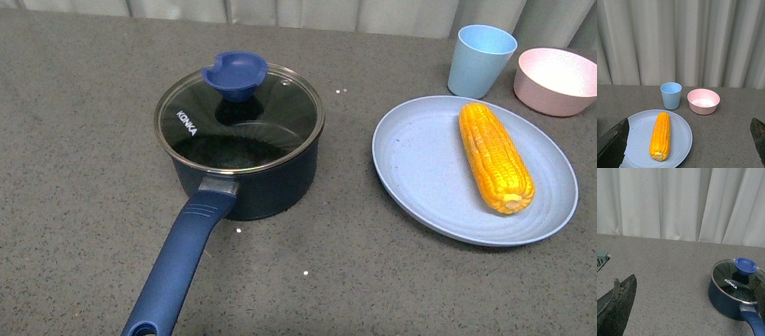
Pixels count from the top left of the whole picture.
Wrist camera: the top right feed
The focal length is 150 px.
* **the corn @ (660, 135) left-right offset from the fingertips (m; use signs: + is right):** -0.05
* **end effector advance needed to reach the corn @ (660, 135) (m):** 0.20
